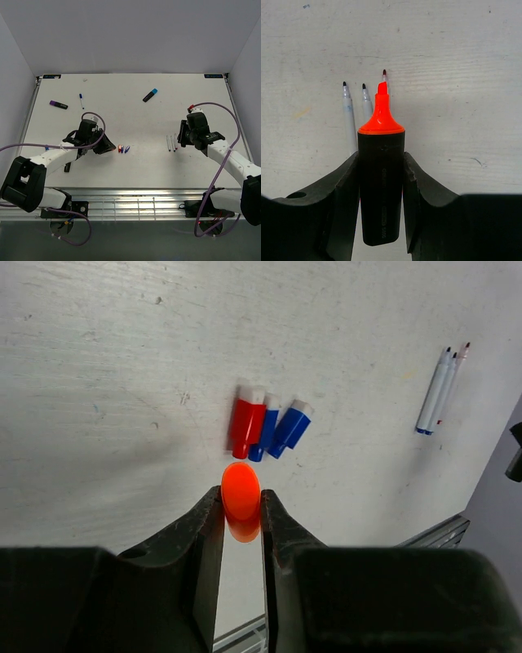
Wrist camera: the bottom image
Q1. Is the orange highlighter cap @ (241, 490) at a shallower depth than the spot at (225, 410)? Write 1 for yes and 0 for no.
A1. 1

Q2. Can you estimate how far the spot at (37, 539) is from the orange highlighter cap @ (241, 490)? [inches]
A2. As the crow flies, the orange highlighter cap @ (241, 490) to the spot at (37, 539) is 3.8in.

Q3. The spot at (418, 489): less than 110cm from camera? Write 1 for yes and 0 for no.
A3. 1

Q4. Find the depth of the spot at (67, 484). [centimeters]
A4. The spot at (67, 484) sits 14.1cm from the camera.

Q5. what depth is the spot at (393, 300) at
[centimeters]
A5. The spot at (393, 300) is at a depth of 23.2cm.

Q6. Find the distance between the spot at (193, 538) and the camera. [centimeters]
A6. Looking through the camera, the spot at (193, 538) is about 8.7cm away.

